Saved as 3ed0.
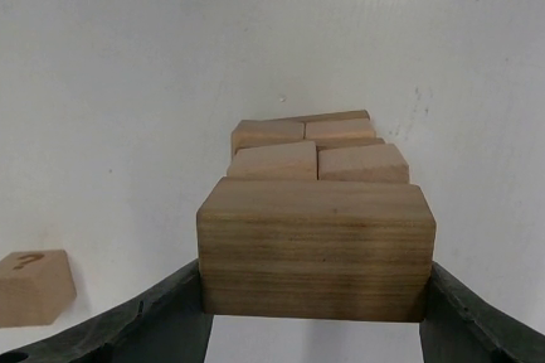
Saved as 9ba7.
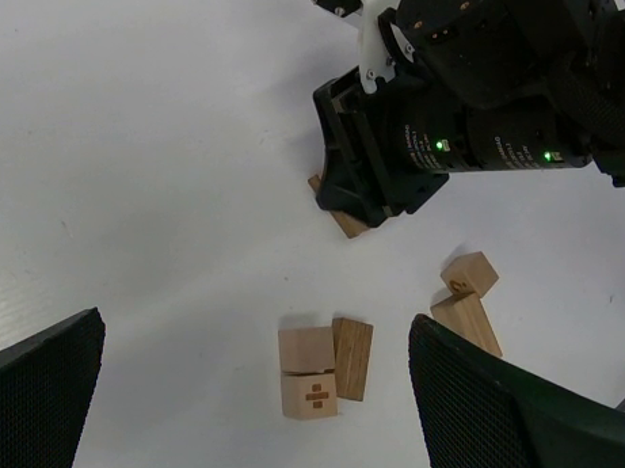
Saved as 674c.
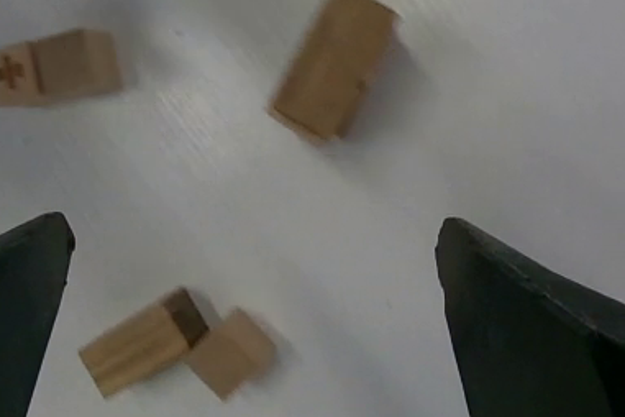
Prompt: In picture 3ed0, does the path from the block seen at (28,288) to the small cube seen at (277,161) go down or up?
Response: up

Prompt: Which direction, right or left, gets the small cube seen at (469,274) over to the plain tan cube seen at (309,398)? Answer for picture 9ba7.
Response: left

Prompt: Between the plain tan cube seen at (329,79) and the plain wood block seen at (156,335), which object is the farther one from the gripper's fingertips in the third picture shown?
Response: plain wood block

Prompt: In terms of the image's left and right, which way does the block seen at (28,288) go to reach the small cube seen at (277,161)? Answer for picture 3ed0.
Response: right

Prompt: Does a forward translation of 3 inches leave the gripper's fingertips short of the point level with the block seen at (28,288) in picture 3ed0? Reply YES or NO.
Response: NO

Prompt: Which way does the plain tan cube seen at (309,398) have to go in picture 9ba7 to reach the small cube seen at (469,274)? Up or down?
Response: up

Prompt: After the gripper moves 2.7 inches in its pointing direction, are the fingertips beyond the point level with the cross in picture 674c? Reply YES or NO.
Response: NO

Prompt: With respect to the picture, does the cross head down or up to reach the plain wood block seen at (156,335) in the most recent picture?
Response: down

